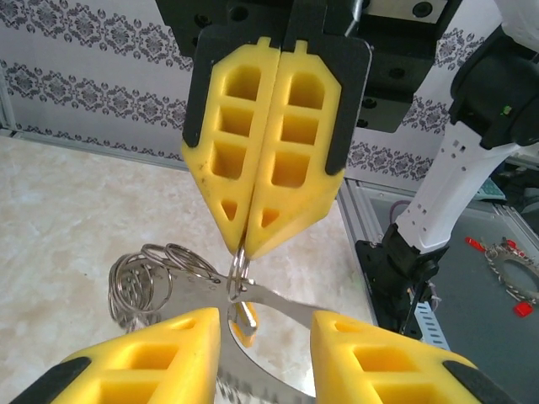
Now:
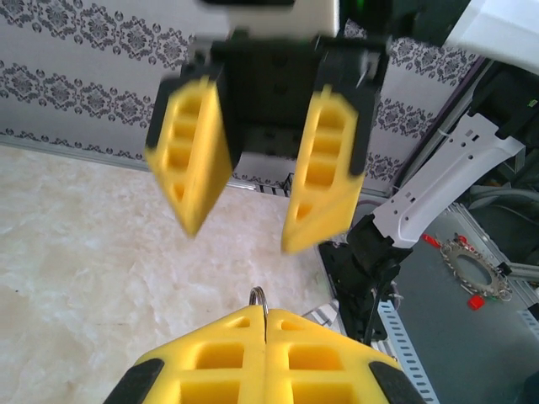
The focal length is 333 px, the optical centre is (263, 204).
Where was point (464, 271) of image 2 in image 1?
[511, 277]
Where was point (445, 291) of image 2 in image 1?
[488, 296]
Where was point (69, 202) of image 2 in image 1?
[127, 199]
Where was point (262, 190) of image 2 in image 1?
hidden
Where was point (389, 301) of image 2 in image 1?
[426, 302]
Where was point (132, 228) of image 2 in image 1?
[181, 224]
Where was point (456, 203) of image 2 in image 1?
[506, 206]
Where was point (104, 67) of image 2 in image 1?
[158, 78]
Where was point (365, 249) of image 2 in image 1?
[400, 249]
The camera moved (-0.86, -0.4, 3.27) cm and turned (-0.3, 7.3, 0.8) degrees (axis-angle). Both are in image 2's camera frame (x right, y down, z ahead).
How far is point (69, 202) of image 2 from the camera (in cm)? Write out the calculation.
Match in image 1: (127, 199)
Lens distortion: small
Without the rotation = (127, 199) rotated by (0.3, -7.3, -0.8) degrees = (74, 199)
Shift in x = 74 - 69 = 5 px, too small to triangulate
Depth ≈ 51.8 cm
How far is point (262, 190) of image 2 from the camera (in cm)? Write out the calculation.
Match in image 1: hidden, so can't triangulate
Depth ≈ 74.4 cm
